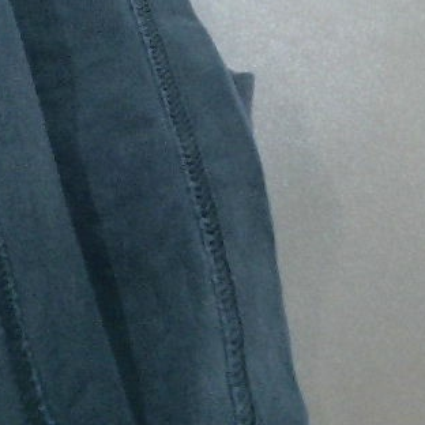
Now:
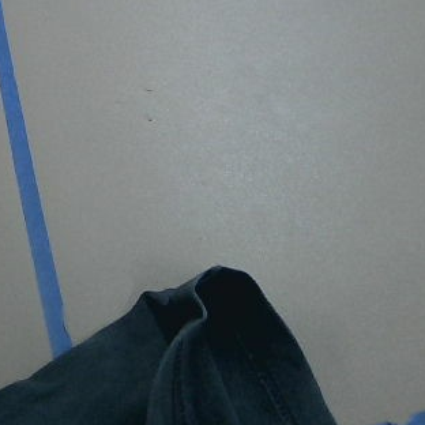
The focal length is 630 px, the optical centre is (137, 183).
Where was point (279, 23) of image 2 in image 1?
out of view
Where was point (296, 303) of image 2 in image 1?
out of view
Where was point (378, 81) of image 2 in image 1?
out of view
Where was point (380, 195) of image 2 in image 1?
out of view
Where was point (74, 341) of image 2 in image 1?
out of view
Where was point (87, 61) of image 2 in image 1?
out of view
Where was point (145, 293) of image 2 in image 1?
out of view
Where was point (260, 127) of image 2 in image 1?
out of view
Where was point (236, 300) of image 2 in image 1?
out of view
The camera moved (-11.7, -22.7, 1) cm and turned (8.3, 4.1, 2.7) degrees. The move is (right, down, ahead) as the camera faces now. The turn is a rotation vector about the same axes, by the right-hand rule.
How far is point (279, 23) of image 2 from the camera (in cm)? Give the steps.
Match in image 1: out of view, so can't triangulate
Depth by eye ≈ 38.7 cm
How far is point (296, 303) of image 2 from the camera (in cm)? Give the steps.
Match in image 1: out of view, so can't triangulate
Depth by eye ≈ 29.5 cm
